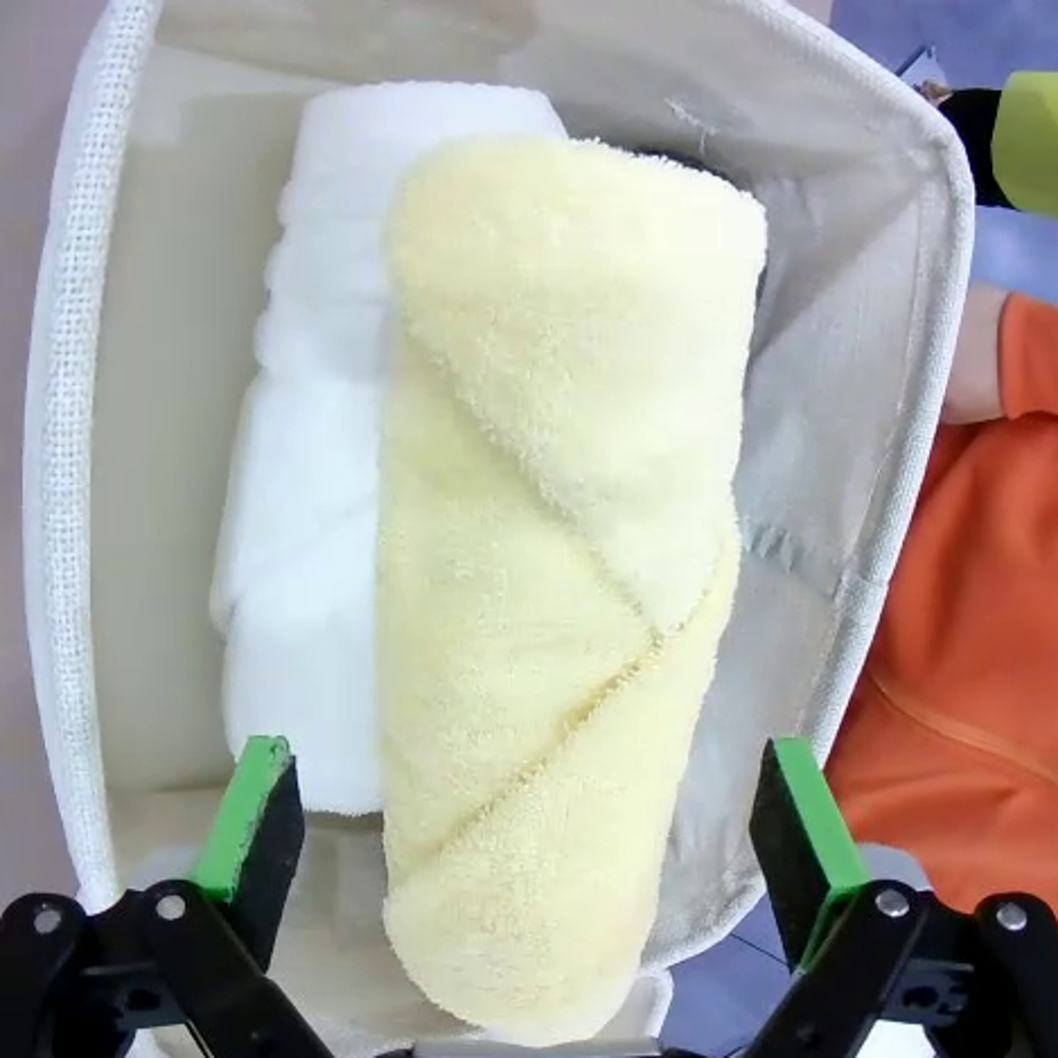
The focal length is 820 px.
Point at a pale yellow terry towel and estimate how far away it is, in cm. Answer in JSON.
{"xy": [574, 276], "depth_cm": 13.4}
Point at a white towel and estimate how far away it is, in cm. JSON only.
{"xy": [294, 596], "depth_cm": 21.4}
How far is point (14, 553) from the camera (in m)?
0.224
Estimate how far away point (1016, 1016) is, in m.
0.074
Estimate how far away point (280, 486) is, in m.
0.209
